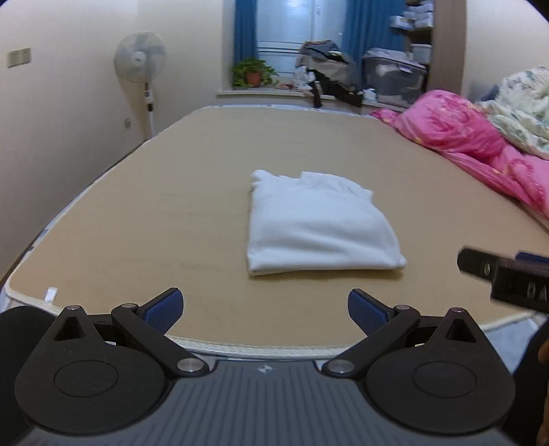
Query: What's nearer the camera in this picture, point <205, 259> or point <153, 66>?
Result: point <205, 259>
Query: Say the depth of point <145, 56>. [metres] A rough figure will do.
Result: 1.48
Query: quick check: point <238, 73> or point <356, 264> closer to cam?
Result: point <356, 264>
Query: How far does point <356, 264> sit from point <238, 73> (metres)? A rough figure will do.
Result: 2.44
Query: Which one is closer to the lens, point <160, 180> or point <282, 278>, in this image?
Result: point <282, 278>
